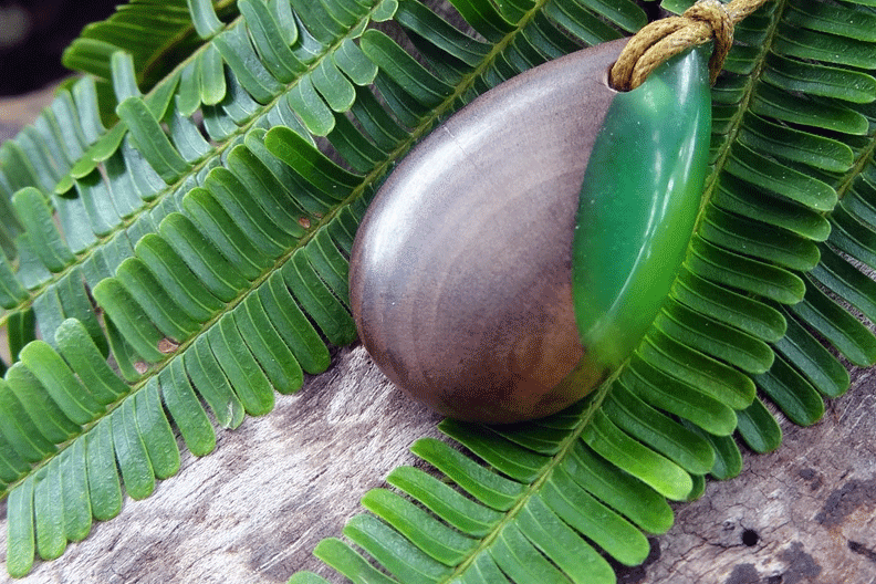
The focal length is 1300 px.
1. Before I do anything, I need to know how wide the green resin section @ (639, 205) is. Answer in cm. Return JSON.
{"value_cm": 1.1}
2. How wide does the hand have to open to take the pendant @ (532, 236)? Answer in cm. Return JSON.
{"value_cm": 2.7}
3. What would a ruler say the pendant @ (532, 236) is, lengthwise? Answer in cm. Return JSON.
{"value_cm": 4.2}
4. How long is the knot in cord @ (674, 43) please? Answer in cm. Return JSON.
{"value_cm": 1.3}
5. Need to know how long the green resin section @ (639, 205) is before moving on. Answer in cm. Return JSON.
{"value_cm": 3.0}
